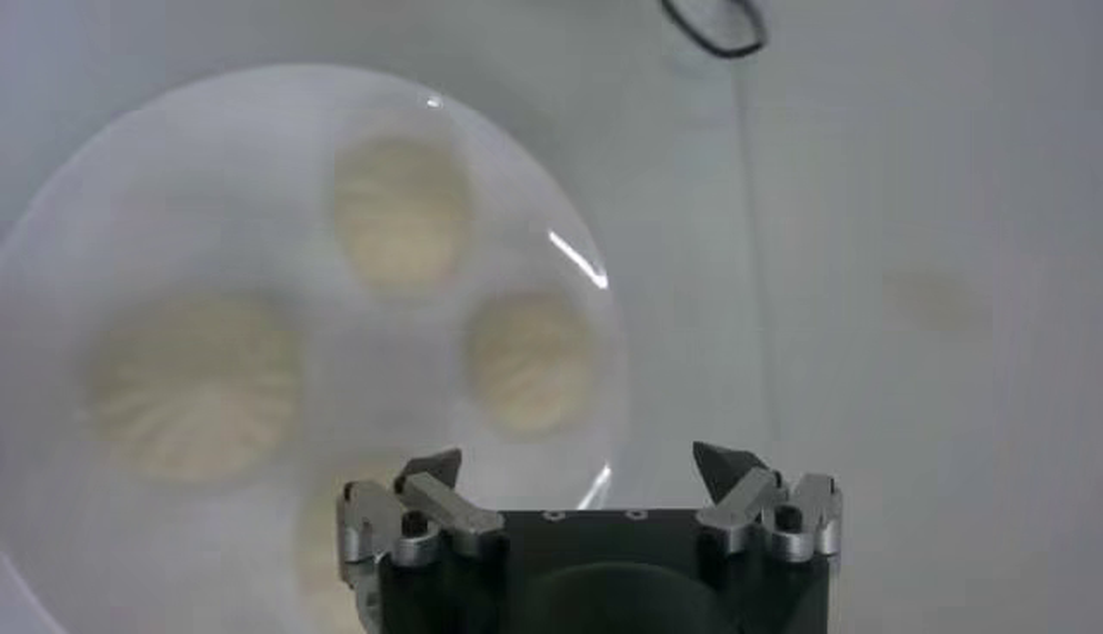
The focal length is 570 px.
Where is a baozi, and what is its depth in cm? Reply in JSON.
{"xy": [531, 357], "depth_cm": 34.5}
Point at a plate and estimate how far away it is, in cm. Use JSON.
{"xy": [209, 190], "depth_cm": 26.0}
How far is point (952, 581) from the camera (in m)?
0.38
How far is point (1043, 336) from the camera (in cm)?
35.2
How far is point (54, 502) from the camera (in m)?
0.22
